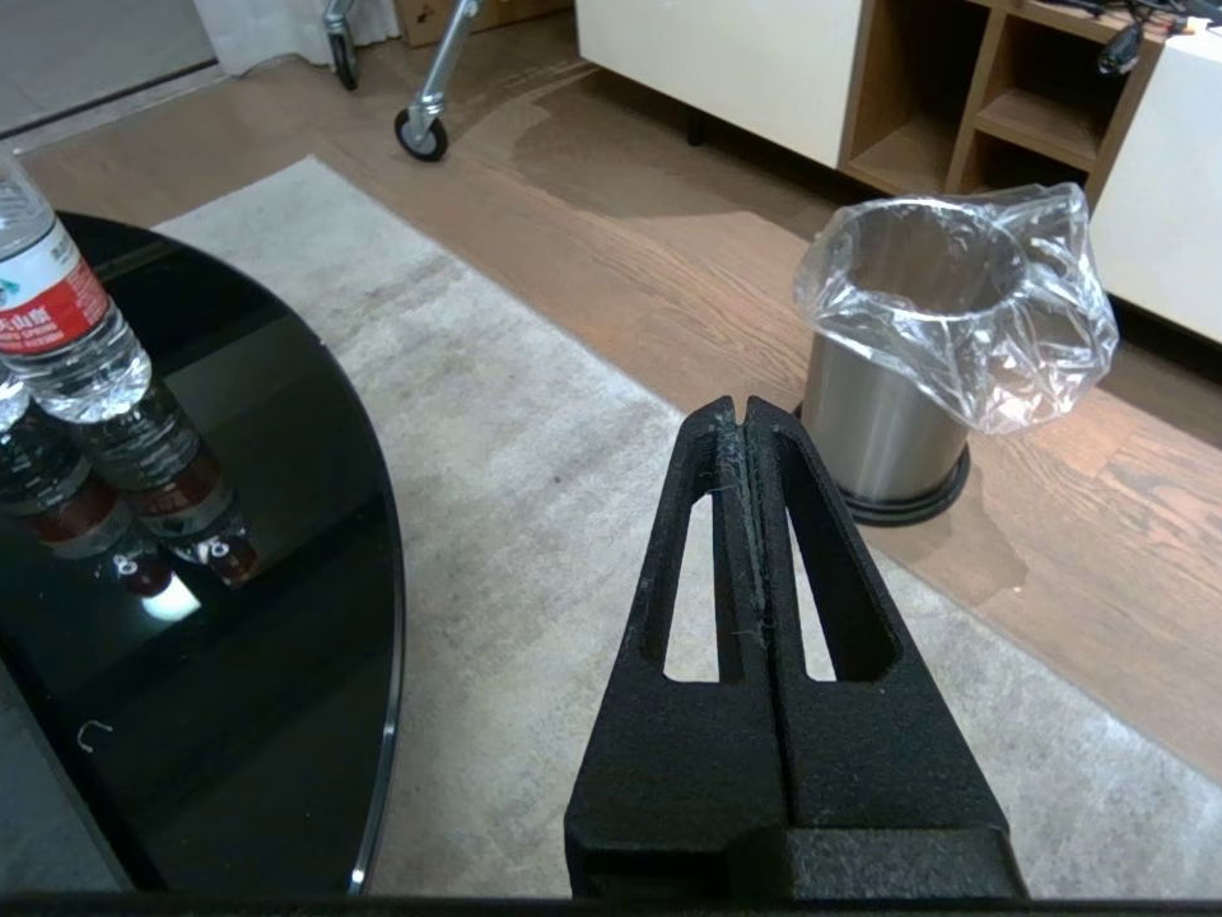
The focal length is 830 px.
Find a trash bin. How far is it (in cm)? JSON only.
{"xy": [948, 291], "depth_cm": 93.8}
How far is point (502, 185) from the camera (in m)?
1.521
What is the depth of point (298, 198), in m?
1.496
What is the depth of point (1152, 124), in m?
0.925
